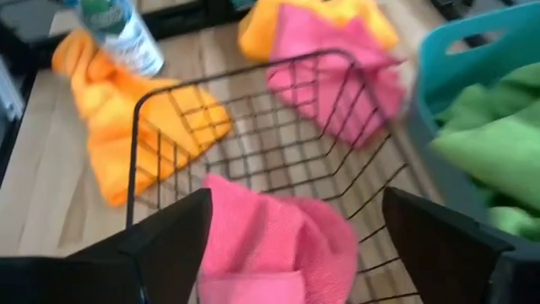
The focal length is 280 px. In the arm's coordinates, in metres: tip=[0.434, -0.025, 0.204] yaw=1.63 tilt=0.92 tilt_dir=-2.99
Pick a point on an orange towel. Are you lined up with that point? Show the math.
Orange towel: at (110, 89)
Spot straight below the gripper: (310, 270)
Offset right in the picture ≈ -0.284 m
Offset up in the picture ≈ 0.254 m
Picture right, in the arm's axes = (cos(yaw), sin(yaw)) = (cos(1.63), sin(1.63)) = (-0.059, 0.998)
Picture up, in the arm's axes = (-sin(yaw), cos(yaw)) = (-0.998, -0.059)
Move = offset right * picture right + offset up * picture up = -0.284 * (-0.059, 0.998) + 0.254 * (-0.998, -0.059) = (-0.237, -0.298) m
Goal = tip + move = (0.434, -0.025) + (-0.237, -0.298) = (0.197, -0.323) m
Length of the move = sqrt((-0.237)^2 + (-0.298)^2) = 0.381 m
Lined up (within 0.02 m)? 0.381 >= 0.02, so no
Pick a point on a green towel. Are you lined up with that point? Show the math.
Green towel: at (486, 140)
Spot straight below the gripper: (310, 270)
Offset right in the picture ≈ 0.158 m
Offset up in the picture ≈ 0.090 m
Picture right, in the arm's axes = (cos(yaw), sin(yaw)) = (cos(1.63), sin(1.63)) = (-0.059, 0.998)
Picture up, in the arm's axes = (-sin(yaw), cos(yaw)) = (-0.998, -0.059)
Move = offset right * picture right + offset up * picture up = 0.158 * (-0.059, 0.998) + 0.090 * (-0.998, -0.059) = (-0.099, 0.152) m
Goal = tip + move = (0.434, -0.025) + (-0.099, 0.152) = (0.335, 0.127) m
Length of the move = sqrt((-0.099)^2 + 0.152^2) = 0.181 m
Lined up (within 0.02 m)? 0.181 >= 0.02, so no
